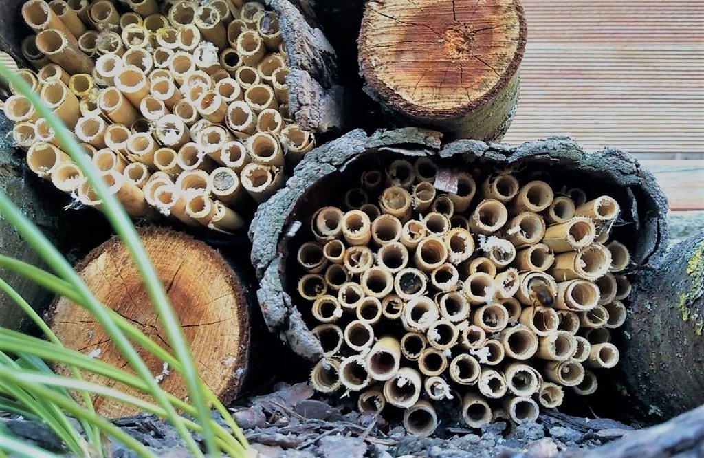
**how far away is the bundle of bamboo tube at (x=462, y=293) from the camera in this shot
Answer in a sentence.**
The depth of the bundle of bamboo tube at (x=462, y=293) is 0.398 m.

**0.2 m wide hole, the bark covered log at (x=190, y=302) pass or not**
yes

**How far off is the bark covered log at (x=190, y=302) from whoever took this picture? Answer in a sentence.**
From the viewpoint of this photo, the bark covered log at (x=190, y=302) is 0.400 m away.

